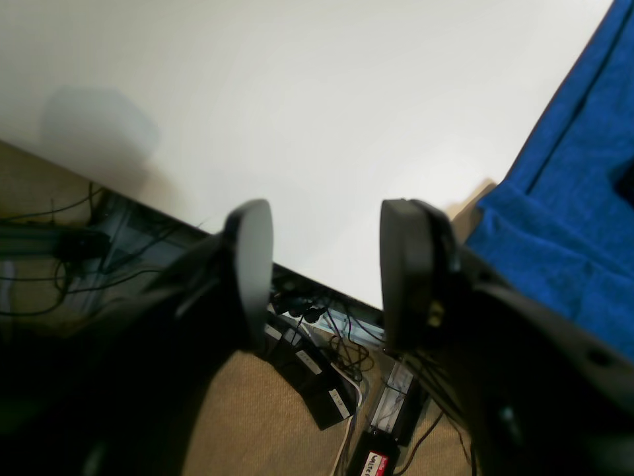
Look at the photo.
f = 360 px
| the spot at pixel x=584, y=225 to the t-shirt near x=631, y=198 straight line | 0.041 meters |
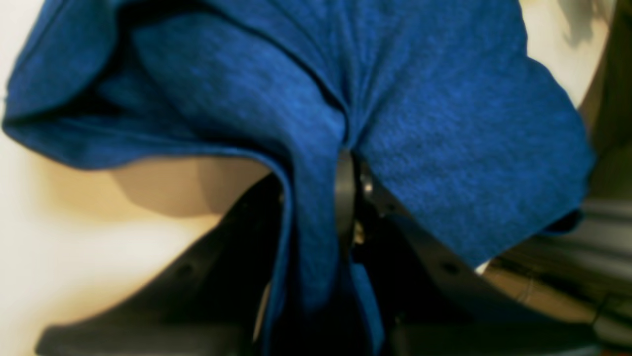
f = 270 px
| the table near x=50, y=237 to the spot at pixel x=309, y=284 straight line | 0.116 meters |
